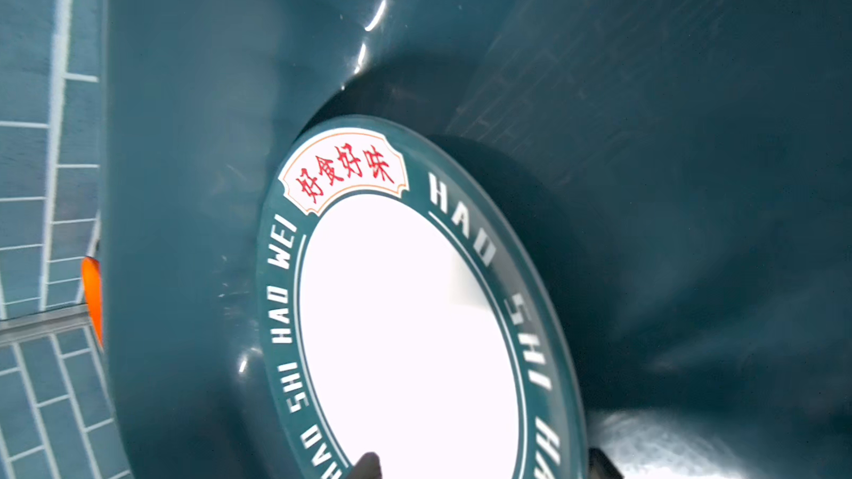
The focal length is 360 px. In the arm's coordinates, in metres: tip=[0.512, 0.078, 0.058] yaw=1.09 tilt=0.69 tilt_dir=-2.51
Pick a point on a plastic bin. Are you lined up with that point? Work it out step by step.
Plastic bin: at (732, 151)
Where the gripper would land if it went straight down: (499, 441)
Error right in the picture ≈ 0.047 m
Error up in the picture ≈ 0.076 m
Picture right, in the arm's axes = (cos(yaw), sin(yaw)) = (cos(1.09), sin(1.09)) = (0.462, 0.887)
Picture up, in the arm's axes = (-sin(yaw), cos(yaw)) = (-0.887, 0.462)
Move = error right · picture right + error up · picture up = 0.047 · (0.462, 0.887) + 0.076 · (-0.887, 0.462) = (-0.046, 0.077) m
New position = tip + move = (0.512, 0.078) + (-0.046, 0.077) = (0.466, 0.155) m
Length of the move = √((-0.046)² + 0.077²) = 0.090 m
Lined up (within 0.02 m)? 0.090 ≥ 0.02, so no
